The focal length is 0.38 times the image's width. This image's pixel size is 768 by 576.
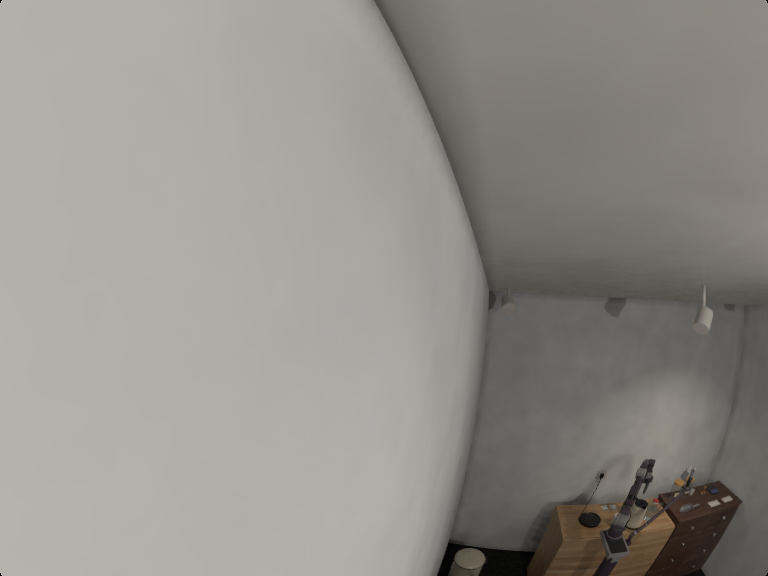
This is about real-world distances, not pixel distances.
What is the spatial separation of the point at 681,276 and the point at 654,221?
2.336ft

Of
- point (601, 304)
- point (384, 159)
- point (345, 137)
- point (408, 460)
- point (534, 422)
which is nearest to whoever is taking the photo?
point (345, 137)

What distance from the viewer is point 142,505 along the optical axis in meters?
0.028

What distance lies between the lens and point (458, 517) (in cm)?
202.2

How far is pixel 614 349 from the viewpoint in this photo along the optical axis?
171.4 cm

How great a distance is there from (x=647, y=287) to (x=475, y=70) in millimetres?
1521

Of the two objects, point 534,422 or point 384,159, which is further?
point 534,422

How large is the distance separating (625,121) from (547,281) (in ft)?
4.032

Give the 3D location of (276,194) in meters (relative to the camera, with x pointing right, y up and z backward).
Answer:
(-0.026, 0.022, -0.063)

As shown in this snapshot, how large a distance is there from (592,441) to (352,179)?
267.4cm

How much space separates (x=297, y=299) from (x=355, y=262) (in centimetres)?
3.4

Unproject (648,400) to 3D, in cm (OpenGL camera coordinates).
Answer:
(217.3, -92.4, -152.7)

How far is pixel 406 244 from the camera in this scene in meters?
0.157

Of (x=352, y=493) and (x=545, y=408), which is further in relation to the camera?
(x=545, y=408)

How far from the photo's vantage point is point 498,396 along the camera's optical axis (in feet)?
6.706

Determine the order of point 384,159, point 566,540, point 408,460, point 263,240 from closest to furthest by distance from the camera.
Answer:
1. point 263,240
2. point 384,159
3. point 408,460
4. point 566,540

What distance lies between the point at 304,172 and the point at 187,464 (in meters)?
0.075

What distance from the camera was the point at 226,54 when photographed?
41 millimetres

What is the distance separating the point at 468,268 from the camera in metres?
0.484

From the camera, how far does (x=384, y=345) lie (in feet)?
0.438

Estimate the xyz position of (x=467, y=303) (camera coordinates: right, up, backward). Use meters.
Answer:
(0.148, -0.027, -0.496)

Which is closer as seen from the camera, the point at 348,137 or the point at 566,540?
the point at 348,137

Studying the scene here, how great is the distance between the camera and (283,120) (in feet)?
0.202
